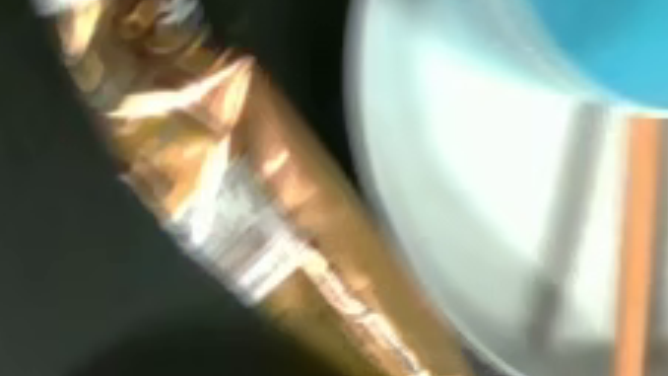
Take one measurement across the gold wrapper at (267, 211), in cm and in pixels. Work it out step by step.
Real size ≈ 4.1 cm
Edge pixels: (202, 263), (333, 160)
Apparent size = √((333 - 202)² + (263 - 160)²) = 167 px
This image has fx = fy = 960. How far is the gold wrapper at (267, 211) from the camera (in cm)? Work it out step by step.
Distance = focal length × real size / apparent size = 960 × 4.1 / 167 = 23.6 cm
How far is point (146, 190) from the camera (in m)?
0.226
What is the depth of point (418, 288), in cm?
23.0
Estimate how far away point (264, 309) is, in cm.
23.6
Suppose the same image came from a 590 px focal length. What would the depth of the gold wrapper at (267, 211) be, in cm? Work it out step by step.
Distance = focal length × real size / apparent size = 590 × 4.1 / 167 = 14.5 cm
